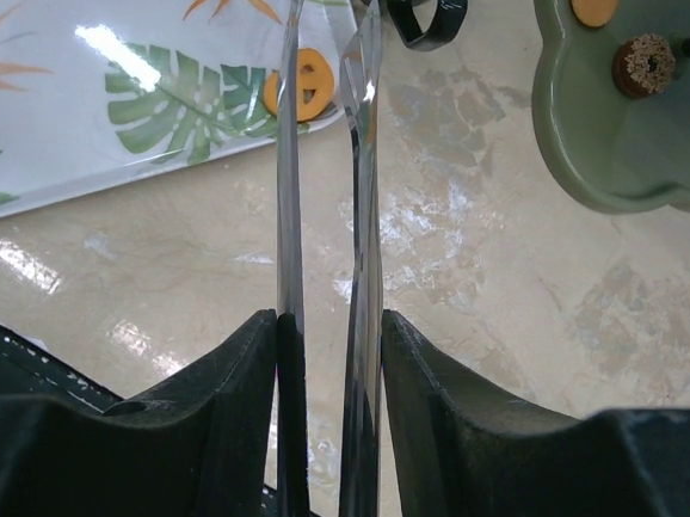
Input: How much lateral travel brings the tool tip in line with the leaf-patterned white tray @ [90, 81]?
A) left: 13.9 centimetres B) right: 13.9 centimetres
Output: A
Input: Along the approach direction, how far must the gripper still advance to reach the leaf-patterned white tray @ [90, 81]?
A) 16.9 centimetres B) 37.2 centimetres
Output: A
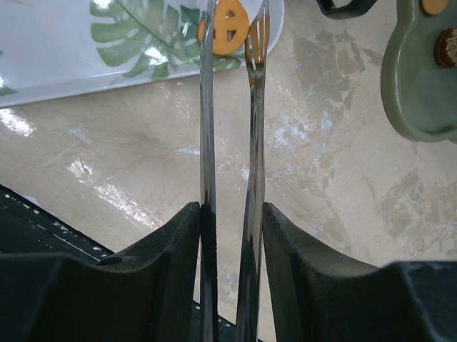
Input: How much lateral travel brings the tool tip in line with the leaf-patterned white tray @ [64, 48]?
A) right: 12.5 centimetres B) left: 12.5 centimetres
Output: B
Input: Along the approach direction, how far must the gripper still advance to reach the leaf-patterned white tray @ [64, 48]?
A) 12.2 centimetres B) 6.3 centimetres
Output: A
